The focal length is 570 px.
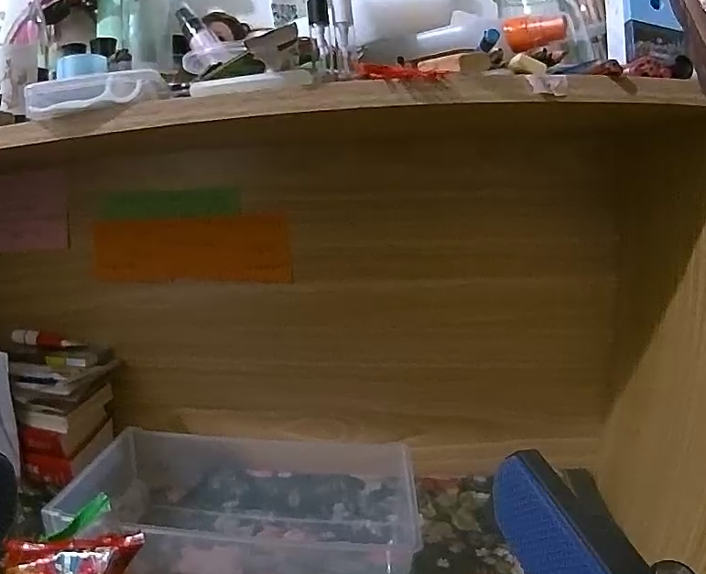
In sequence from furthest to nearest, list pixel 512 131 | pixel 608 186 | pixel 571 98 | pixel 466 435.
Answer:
pixel 466 435
pixel 608 186
pixel 512 131
pixel 571 98

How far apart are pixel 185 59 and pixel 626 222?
0.402 meters

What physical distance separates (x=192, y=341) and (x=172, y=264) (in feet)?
0.259

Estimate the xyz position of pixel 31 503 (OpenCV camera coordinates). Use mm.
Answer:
(-273, 191, 408)

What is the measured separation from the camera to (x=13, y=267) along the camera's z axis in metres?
0.541

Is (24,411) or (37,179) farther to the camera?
(37,179)

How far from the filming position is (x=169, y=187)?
1.695 ft

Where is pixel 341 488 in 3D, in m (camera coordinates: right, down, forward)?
(-0.007, 0.189, 0.511)

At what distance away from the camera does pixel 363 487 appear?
51.1 centimetres

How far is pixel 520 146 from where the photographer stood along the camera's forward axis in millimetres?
488

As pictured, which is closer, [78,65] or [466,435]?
[78,65]

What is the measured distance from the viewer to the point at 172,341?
21.43 inches

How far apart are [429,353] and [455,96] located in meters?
0.295

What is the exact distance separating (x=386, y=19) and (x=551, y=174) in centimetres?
23.6

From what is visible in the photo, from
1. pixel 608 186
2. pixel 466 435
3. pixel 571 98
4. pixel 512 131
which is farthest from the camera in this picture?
pixel 466 435

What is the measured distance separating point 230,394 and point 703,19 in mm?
506

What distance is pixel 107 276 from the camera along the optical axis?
1.760 feet

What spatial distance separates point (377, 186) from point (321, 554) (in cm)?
31.5

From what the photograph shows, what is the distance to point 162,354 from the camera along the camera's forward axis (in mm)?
548

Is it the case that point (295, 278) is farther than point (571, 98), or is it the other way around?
point (295, 278)

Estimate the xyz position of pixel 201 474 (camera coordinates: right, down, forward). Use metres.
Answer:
(-0.135, 0.172, 0.486)

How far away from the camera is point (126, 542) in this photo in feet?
0.854

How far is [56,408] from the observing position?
462mm
